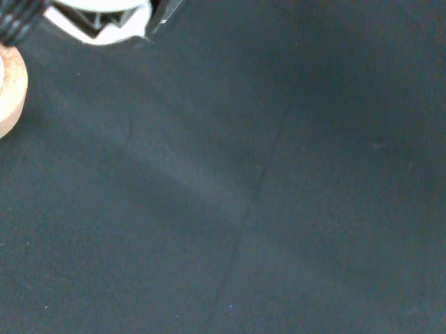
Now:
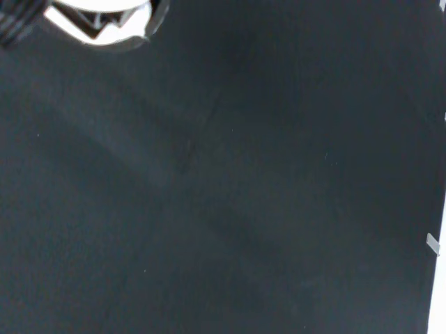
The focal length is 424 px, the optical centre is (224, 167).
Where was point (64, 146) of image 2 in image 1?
[136, 181]
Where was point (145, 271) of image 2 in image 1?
[231, 304]
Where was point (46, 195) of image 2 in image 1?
[124, 231]
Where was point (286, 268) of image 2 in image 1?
[387, 293]
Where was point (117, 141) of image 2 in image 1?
[187, 171]
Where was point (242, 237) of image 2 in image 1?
[331, 261]
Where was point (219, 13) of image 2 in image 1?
[272, 35]
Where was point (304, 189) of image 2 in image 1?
[392, 203]
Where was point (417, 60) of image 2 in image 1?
out of view
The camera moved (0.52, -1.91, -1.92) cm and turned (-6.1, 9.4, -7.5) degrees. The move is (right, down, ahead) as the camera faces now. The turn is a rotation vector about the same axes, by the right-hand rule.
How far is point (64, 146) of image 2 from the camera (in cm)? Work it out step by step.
Match in image 1: (136, 181)
Lens distortion: small
With the camera's turn undone = (136, 181) rotated by (6.1, -9.4, 7.5) degrees = (62, 118)
Parallax in y = 118 − 146 = -28 px
Pixels from centre = 118 − 167 = -49 px
Depth = (focal length × move down − pixels from centre × move ahead) / parallax = (424 × (-1.91) − (-49) × (-1.92)) / (-28) = (-809.84 − 94.08) / (-28) = -903.92 / (-28) = 32.3 cm
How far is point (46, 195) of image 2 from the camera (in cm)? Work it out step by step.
Match in image 1: (124, 231)
Lens distortion: small
With the camera's turn undone = (124, 231) rotated by (6.1, -9.4, 7.5) degrees = (43, 169)
Parallax in y = 169 − 195 = -26 px
Pixels from centre = 169 − 167 = 2 px
Depth = (focal length × move down − pixels from centre × move ahead) / parallax = (424 × (-1.91) − 2 × (-1.92)) / (-26) = (-809.84 − (-3.84)) / (-26) = -806 / (-26) = 31.0 cm
